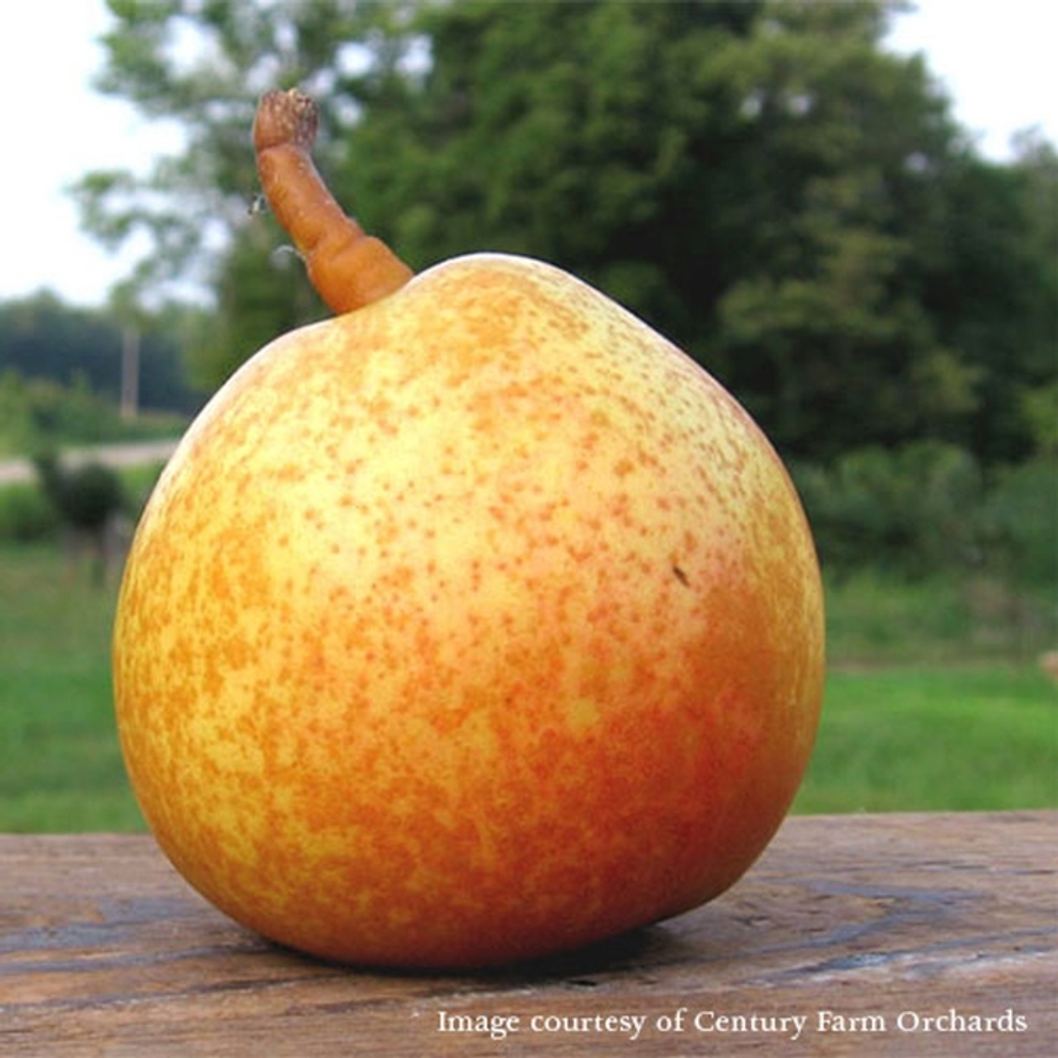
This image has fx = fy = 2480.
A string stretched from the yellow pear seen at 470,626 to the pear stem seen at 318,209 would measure 6.0 cm.
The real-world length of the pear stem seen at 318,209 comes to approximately 2.6 cm.
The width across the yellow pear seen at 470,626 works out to 7.4 cm.
